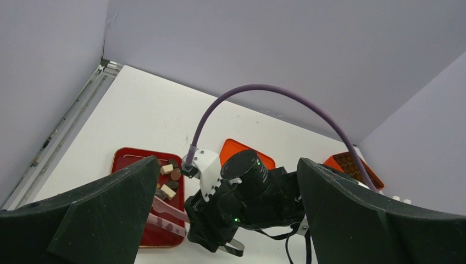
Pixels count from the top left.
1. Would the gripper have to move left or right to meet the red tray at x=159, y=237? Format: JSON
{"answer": "left"}
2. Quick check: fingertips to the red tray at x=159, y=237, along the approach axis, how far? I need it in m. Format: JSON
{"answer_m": 0.060}
